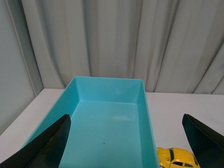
Prompt: Shift needed to aim at the yellow beetle toy at (x=176, y=158), excluding any forward motion? Reply in plain English.
Response: Just 13.1cm to the right and 21.4cm down.

